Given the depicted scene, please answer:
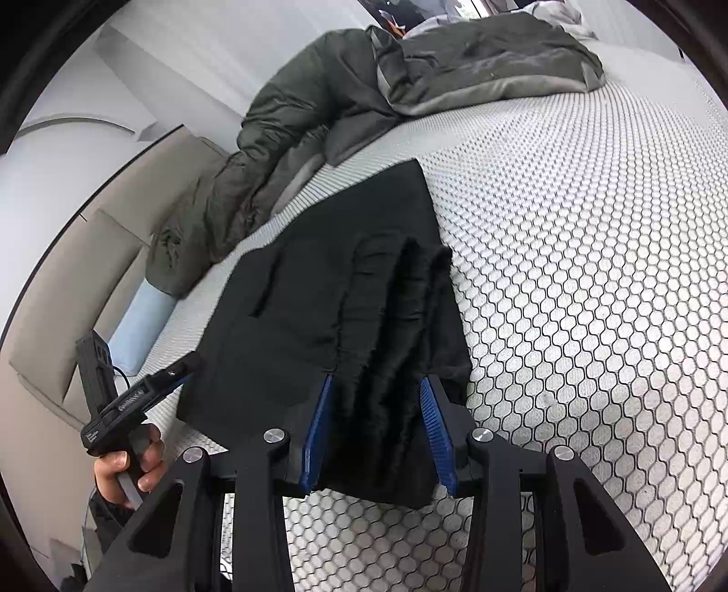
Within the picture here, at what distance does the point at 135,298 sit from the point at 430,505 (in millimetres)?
1318

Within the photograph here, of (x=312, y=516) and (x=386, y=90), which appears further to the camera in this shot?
(x=386, y=90)

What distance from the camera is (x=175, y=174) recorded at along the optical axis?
151.1 centimetres

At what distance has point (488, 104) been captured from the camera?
1.237 ft

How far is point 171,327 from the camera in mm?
740

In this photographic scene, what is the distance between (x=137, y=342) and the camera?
754 millimetres

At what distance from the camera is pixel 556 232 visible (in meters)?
0.16

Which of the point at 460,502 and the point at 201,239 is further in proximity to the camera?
the point at 201,239

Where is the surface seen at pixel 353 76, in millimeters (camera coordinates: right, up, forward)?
(-55, 630, 553)

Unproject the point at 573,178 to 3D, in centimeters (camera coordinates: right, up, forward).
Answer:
(17.4, 11.5, 17.6)

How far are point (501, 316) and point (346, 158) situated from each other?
2.023ft

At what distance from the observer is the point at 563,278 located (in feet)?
0.47

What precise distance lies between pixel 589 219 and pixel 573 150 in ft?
0.38

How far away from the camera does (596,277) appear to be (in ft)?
0.42

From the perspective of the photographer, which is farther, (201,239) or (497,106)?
(201,239)

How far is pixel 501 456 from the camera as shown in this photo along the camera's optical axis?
0.209 feet

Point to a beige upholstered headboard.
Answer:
(77, 283)

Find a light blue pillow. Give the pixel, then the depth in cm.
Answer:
(141, 318), 80.3 cm

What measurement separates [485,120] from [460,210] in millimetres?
245
